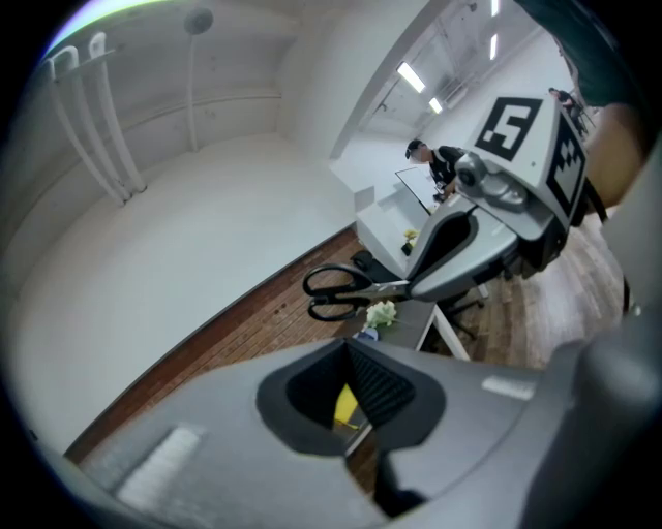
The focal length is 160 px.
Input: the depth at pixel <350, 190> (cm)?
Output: 148.9 cm.
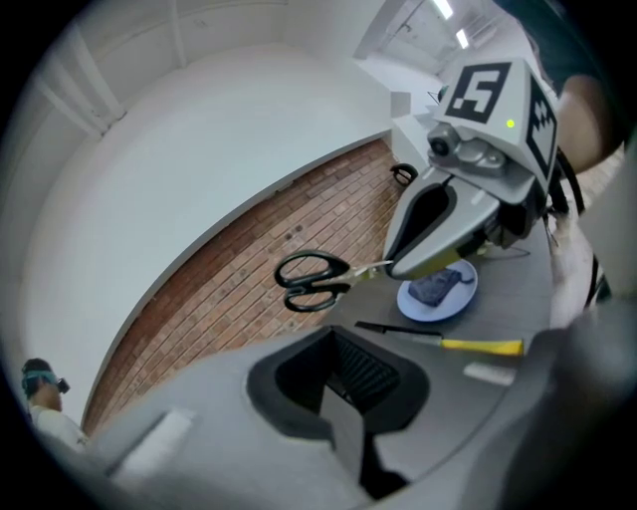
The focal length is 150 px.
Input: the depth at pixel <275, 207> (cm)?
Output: 75.7 cm.
